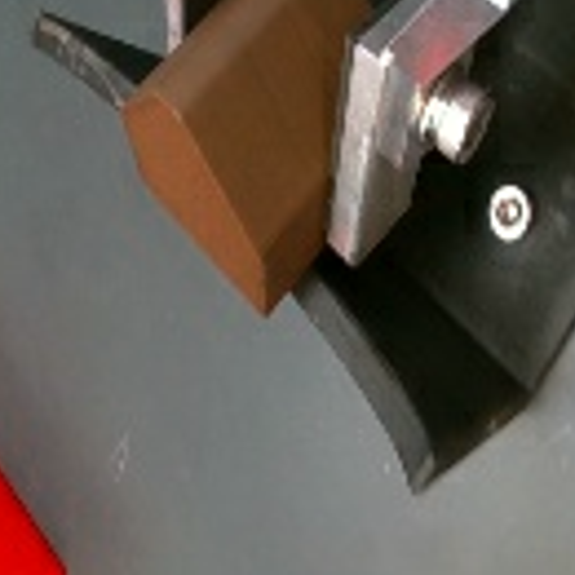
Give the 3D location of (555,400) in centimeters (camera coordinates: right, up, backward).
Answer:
(6.6, -2.1, -17.7)

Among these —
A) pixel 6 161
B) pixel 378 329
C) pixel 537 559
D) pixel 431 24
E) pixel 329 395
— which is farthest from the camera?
pixel 6 161

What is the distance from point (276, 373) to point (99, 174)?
0.303 feet

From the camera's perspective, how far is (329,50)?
129 mm

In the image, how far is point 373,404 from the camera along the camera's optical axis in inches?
5.17

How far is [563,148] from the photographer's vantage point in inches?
6.60

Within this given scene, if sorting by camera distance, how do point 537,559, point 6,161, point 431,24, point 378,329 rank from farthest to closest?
point 6,161 → point 537,559 → point 378,329 → point 431,24

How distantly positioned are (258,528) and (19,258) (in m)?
0.13

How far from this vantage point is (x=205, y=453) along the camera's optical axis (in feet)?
0.76

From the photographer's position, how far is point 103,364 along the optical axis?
25.5 centimetres

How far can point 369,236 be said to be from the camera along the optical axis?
136 millimetres

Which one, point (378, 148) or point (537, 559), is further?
point (537, 559)

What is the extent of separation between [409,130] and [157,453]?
15.5cm

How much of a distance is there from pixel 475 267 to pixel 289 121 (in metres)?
0.07

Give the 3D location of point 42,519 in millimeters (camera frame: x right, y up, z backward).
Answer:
(-99, -70, -274)

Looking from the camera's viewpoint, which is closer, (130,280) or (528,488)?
(528,488)

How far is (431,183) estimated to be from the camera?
0.602ft

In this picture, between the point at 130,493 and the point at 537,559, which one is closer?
the point at 537,559

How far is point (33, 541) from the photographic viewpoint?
26.8cm

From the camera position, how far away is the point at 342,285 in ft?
0.49

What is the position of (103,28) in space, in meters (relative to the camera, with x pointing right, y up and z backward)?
(-0.069, 0.072, -0.253)

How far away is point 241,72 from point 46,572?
197mm

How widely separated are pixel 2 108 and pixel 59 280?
6.5 centimetres
